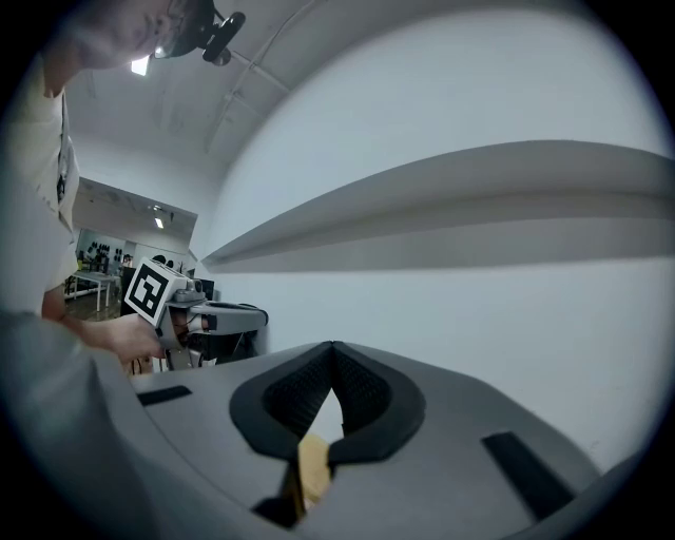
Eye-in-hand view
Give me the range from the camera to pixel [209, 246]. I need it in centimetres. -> About 148 centimetres.
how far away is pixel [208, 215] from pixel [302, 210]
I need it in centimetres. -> About 272 centimetres.
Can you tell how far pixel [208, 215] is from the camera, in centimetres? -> About 215 centimetres.
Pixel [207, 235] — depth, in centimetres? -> About 212 centimetres.
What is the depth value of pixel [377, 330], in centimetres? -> About 39 centimetres.
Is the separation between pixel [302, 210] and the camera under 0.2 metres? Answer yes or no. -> No.
